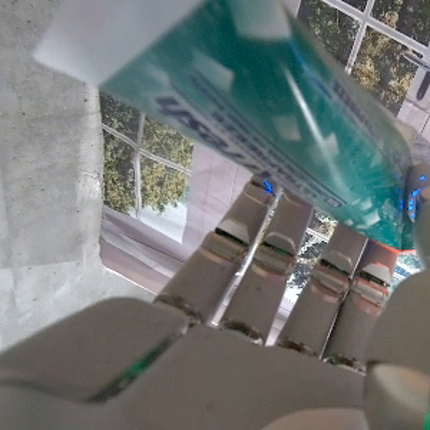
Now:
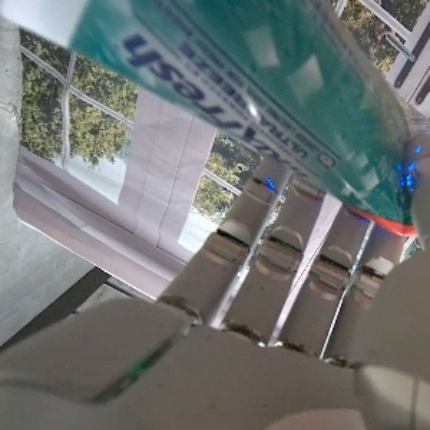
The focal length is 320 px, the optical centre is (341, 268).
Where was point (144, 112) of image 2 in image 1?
[199, 160]
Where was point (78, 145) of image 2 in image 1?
[147, 197]
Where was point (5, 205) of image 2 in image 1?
[93, 257]
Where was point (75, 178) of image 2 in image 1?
[146, 225]
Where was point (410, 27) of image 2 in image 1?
[426, 43]
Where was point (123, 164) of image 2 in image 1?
[185, 207]
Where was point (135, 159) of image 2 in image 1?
[194, 202]
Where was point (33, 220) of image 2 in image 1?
[115, 266]
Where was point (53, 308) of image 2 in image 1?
hidden
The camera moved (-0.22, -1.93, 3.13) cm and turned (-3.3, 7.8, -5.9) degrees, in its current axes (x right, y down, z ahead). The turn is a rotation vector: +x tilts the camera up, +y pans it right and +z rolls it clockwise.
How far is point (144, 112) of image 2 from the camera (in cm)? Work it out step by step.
In image 1: (199, 160)
Lens distortion: small, but non-square pixels can throw off triangulation
Depth: about 62.1 cm
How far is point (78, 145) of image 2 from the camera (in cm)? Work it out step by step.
In image 1: (147, 197)
Lens distortion: small, but non-square pixels can throw off triangulation
Depth: about 67.4 cm
